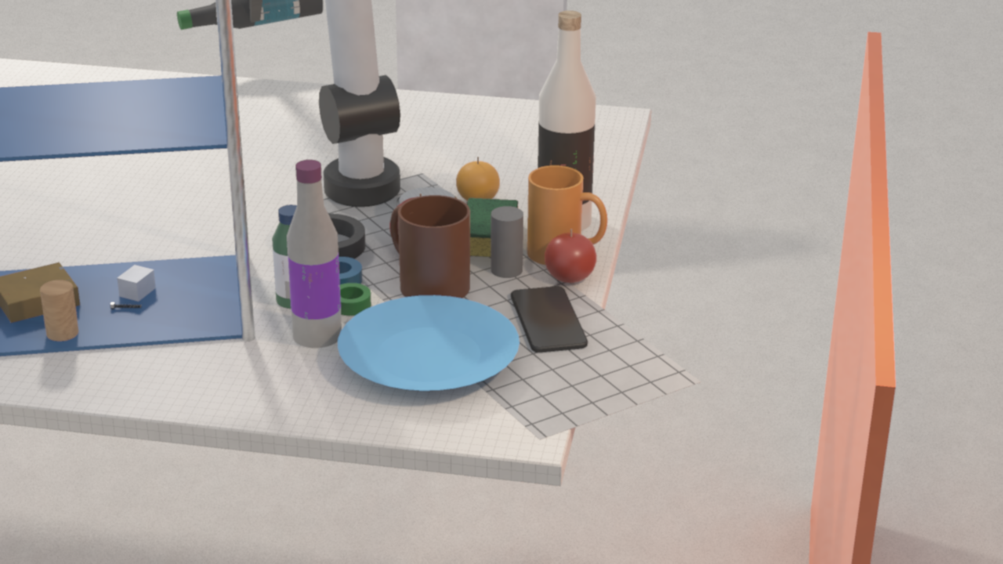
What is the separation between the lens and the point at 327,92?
7.724 ft

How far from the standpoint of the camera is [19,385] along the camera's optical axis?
78.77 inches

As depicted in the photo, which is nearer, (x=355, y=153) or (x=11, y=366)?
(x=11, y=366)

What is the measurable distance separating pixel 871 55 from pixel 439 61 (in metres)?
1.24

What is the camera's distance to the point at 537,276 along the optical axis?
2.23m

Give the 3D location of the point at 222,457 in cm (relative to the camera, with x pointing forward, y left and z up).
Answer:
(316.3, 51.5, -32.3)

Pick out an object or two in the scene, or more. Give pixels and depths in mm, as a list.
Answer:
- bottle (569, 110): 2250 mm

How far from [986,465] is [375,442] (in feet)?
5.35

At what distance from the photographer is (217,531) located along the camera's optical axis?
297.0 cm

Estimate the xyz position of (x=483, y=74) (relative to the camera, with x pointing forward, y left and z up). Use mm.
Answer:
(3542, 38, 430)

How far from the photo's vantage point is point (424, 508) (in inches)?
119.32

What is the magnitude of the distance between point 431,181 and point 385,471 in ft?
2.70

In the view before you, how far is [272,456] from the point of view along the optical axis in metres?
3.17

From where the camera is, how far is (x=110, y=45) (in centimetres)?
492.2

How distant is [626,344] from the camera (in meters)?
2.09

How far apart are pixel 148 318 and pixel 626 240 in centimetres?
193.6

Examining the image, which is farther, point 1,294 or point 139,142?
point 1,294

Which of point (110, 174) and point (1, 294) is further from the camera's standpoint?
point (110, 174)
